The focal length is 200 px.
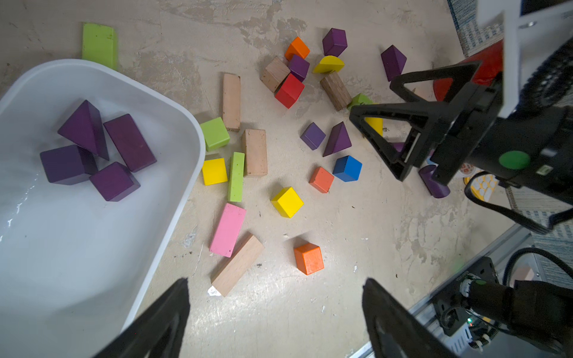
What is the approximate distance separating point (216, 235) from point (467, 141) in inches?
10.10

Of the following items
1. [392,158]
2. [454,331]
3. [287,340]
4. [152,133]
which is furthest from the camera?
[454,331]

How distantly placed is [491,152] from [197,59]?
332 mm

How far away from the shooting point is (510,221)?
19.23 inches

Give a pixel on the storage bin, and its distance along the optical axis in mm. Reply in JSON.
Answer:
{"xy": [173, 217], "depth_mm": 194}

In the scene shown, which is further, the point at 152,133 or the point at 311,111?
the point at 311,111

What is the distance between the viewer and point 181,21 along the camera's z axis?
277 mm

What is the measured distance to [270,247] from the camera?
0.29 metres

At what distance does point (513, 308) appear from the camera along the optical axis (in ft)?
1.06

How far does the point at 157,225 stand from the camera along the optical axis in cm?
24.1

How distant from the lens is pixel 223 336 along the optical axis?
25.3 centimetres

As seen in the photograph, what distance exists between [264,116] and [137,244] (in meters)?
0.23

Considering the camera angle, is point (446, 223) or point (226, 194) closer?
point (226, 194)

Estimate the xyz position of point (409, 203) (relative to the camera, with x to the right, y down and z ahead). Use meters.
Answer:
(0.256, 0.054, 0.386)

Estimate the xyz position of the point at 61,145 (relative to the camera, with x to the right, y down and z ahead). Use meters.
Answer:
(-0.234, -0.029, 0.217)

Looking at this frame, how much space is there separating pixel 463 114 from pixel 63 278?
15.37 inches

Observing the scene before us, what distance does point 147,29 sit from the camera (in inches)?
10.34

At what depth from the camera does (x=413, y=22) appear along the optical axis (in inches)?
17.55
